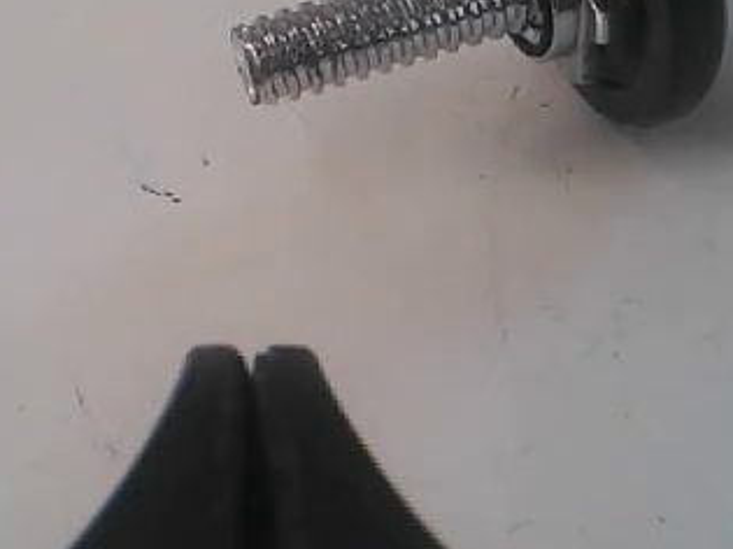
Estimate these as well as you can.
* **depth at the point at x=466, y=387:** 0.267 metres
* **spatial distance the point at x=720, y=317 to the point at x=140, y=143:** 0.158 metres
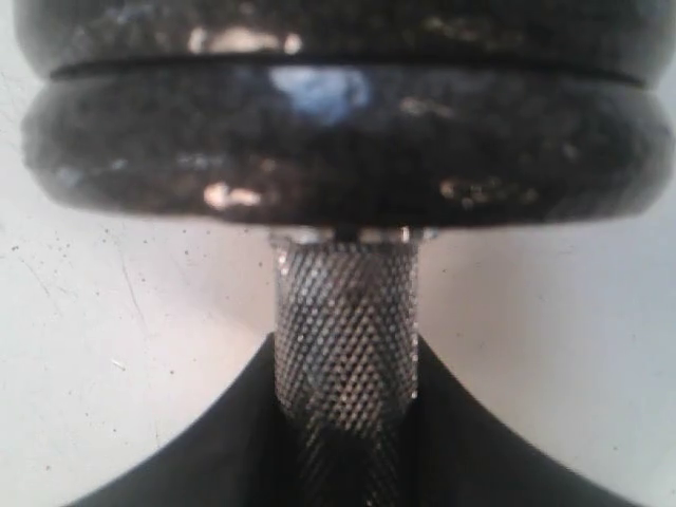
* **depth at the point at x=513, y=375:** 0.146 metres
* **spatial distance the point at x=149, y=352 to the point at x=343, y=292:** 0.102 metres
